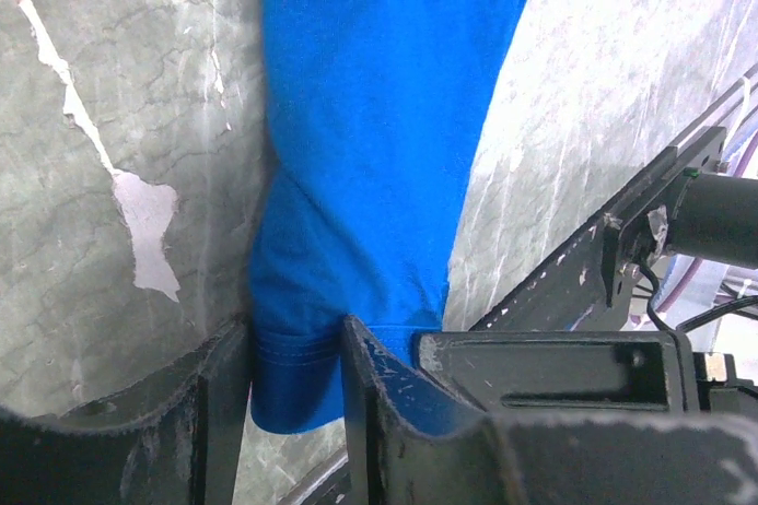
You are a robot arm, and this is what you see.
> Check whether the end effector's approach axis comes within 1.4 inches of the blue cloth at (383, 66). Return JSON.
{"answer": false}
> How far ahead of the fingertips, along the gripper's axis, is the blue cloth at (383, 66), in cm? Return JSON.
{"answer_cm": 5.0}
